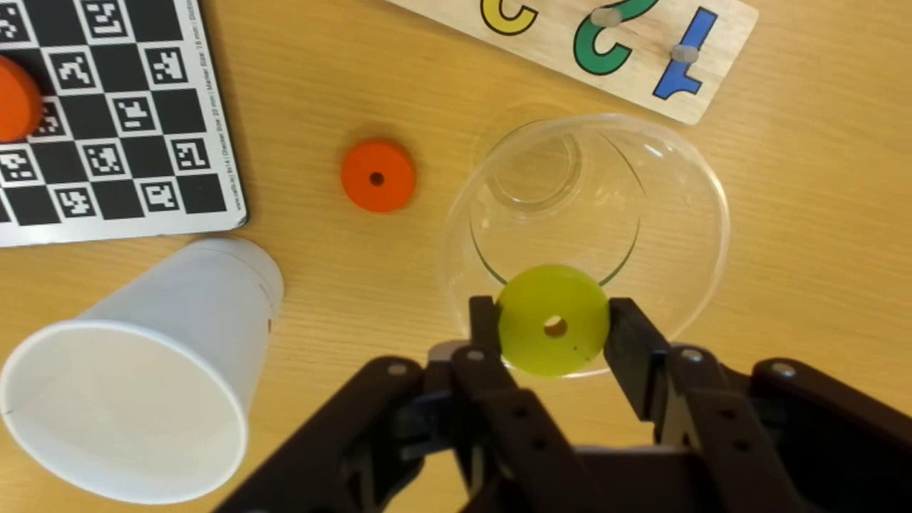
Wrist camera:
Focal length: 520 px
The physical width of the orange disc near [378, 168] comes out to 3.6 centimeters.
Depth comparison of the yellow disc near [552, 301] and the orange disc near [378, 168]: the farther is the orange disc.
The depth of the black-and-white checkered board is 25.0 centimeters.
